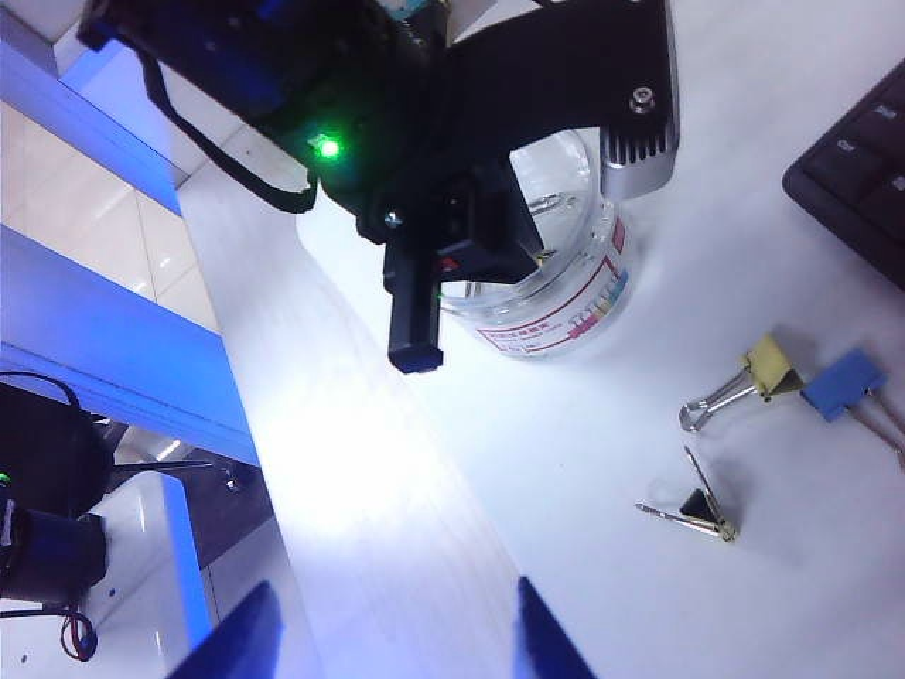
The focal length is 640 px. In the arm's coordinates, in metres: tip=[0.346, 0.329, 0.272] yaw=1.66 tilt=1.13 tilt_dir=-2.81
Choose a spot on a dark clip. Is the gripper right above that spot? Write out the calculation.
Dark clip: at (699, 507)
Where the gripper would land: (671, 664)
Gap right in the picture ≈ 0.022 m
Gap up in the picture ≈ 0.049 m
Picture right, in the arm's axes = (cos(yaw), sin(yaw)) = (cos(1.66), sin(1.66)) = (-0.089, 0.996)
Picture up, in the arm's axes = (-sin(yaw), cos(yaw)) = (-0.996, -0.089)
Move = gap right × picture right + gap up × picture up = 0.022 × (-0.089, 0.996) + 0.049 × (-0.996, -0.089) = (-0.051, 0.018) m
Target = tip + move = (0.346, 0.329) + (-0.051, 0.018) = (0.295, 0.347) m
Distance to move = √((-0.051)² + 0.018²) = 0.054 m
Lined up (within 0.02 m)? 0.054 ≥ 0.02, so no
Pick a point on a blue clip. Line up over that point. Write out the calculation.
Blue clip: at (846, 386)
Where the gripper would land: (671, 664)
Gap right in the picture ≈ 0.079 m
Gap up in the picture ≈ 0.091 m
Picture right, in the arm's axes = (cos(yaw), sin(yaw)) = (cos(1.66), sin(1.66)) = (-0.089, 0.996)
Picture up, in the arm's axes = (-sin(yaw), cos(yaw)) = (-0.996, -0.089)
Move = gap right × picture right + gap up × picture up = 0.079 × (-0.089, 0.996) + 0.091 × (-0.996, -0.089) = (-0.098, 0.071) m
Target = tip + move = (0.346, 0.329) + (-0.098, 0.071) = (0.248, 0.400) m
Distance to move = √((-0.098)² + 0.071²) = 0.121 m
Already lined up (within 0.02 m)? 0.121 ≥ 0.02, so no
